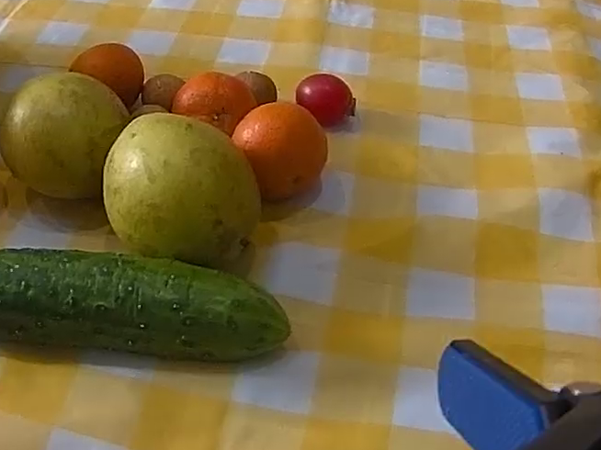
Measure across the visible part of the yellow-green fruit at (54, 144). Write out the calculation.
Actual size ~ 5.7 cm
Opposite edges: (38, 191), (80, 74)
Apparent size = sqrt((80 - 38)**2 + (191 - 74)**2) = 124 px
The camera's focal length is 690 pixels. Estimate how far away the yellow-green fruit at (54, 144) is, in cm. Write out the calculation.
Distance from the camera = focal length * actual size / apparent size = 690 * 5.7 / 124 = 31.7 cm
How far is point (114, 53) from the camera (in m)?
0.361
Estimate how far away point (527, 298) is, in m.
0.280
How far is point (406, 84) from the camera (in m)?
0.394
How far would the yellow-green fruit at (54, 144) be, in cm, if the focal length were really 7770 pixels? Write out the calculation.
Distance from the camera = focal length * actual size / apparent size = 7770 * 5.7 / 124 = 357.2 cm
